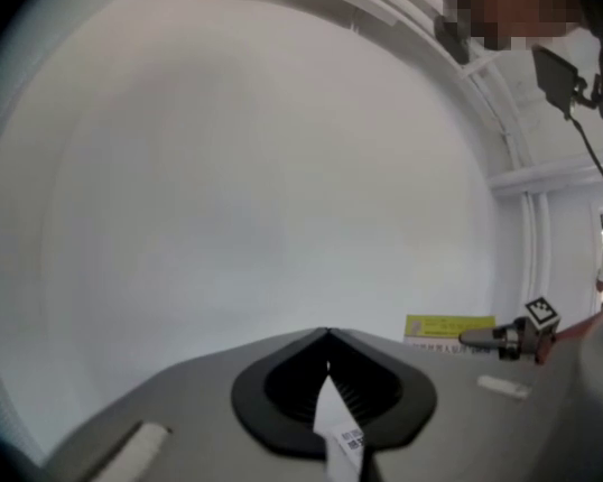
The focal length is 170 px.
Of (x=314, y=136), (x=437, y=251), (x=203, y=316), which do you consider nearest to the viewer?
(x=203, y=316)

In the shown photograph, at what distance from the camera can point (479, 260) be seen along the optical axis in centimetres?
78.9

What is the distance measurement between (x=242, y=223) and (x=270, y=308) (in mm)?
250

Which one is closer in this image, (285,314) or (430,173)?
(285,314)

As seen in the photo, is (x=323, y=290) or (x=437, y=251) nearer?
(x=323, y=290)

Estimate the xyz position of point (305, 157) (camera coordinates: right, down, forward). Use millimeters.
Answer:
(8, -264, 508)

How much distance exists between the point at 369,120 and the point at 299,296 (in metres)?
0.732

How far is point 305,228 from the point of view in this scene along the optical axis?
499mm

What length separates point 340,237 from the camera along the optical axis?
0.526 metres

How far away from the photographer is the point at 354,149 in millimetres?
558

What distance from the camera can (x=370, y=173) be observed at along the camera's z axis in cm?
57.0

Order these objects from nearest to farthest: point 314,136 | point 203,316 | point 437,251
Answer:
1. point 203,316
2. point 314,136
3. point 437,251

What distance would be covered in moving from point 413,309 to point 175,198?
3.041ft

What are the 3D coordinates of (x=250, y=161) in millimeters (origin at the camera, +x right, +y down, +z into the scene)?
(-149, -227, 463)

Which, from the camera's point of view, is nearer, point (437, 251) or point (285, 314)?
point (285, 314)

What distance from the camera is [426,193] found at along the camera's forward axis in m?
0.645

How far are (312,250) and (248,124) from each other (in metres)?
0.433

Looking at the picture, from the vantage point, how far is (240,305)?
0.442 metres

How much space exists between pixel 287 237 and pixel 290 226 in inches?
1.21

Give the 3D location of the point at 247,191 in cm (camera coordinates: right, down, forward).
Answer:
(-15.1, -13.8, 45.9)

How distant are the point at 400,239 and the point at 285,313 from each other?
0.501m

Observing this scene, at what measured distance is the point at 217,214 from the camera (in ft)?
1.434

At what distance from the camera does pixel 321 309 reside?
49.8 cm
